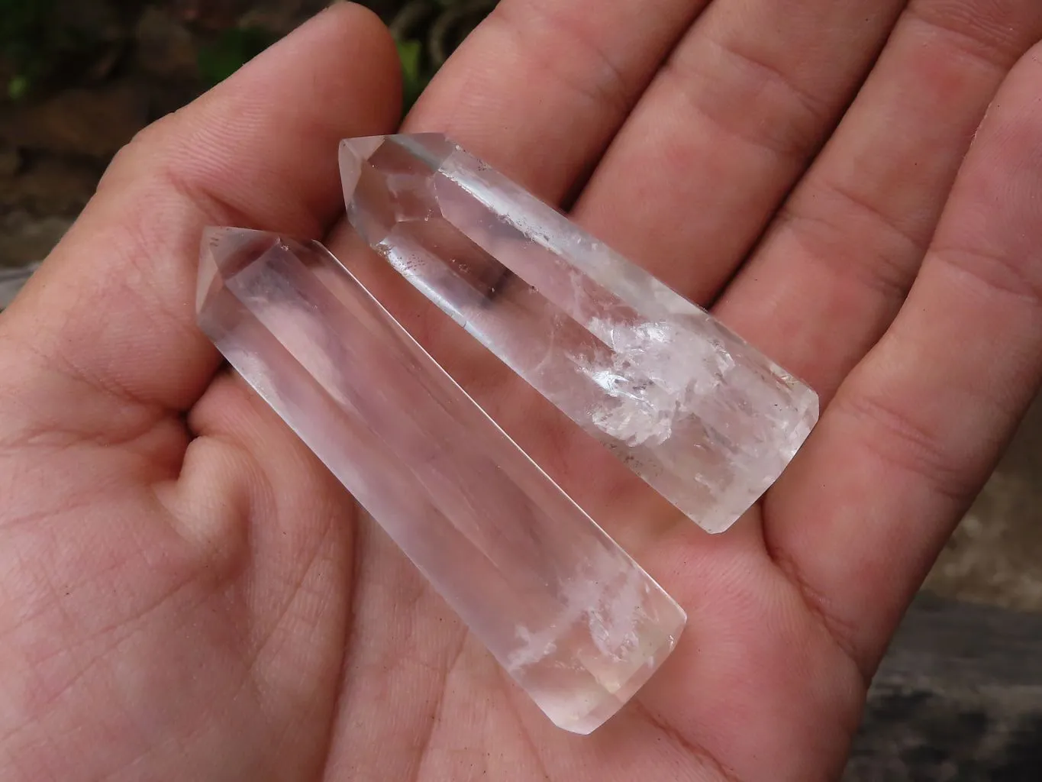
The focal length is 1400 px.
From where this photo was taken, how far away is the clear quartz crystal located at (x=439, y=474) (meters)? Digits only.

0.150

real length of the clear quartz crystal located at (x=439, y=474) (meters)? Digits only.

0.067

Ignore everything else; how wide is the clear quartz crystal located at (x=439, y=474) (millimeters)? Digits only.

16

